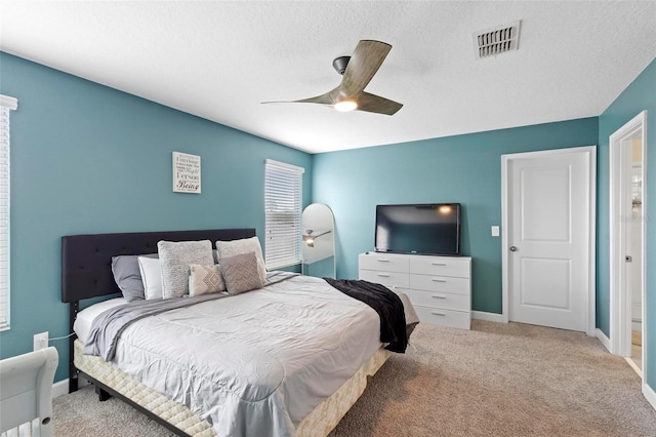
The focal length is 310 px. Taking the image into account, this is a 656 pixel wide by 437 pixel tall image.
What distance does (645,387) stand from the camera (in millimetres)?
2305

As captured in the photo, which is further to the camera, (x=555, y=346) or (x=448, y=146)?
(x=448, y=146)

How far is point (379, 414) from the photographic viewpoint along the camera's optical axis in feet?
6.96

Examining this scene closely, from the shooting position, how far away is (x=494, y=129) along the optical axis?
4.03m

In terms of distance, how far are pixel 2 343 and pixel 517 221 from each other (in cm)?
504

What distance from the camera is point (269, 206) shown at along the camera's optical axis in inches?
179

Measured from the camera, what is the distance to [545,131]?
3.77 m

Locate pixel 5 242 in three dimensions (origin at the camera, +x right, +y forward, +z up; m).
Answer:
(-2.21, 2.14, -0.17)

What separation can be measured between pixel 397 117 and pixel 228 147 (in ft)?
6.73

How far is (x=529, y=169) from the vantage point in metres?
3.91

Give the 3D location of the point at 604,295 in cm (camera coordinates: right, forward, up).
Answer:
(295, 334, -83)

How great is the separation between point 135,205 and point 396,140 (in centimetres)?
336

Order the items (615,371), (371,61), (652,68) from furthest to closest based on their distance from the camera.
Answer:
(615,371) > (652,68) > (371,61)

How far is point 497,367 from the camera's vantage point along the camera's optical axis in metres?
2.79

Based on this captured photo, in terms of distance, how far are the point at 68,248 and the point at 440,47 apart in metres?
3.07

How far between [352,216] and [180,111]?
9.35ft

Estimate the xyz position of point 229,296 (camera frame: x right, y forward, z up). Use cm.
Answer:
(-84, 266, -67)

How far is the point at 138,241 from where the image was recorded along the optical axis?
2852mm

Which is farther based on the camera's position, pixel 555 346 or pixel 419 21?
pixel 555 346

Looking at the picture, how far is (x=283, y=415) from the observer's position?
4.32 feet

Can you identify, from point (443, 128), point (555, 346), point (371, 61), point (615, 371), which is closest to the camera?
point (371, 61)

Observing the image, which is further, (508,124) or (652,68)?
(508,124)

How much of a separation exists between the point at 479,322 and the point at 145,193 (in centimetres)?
413
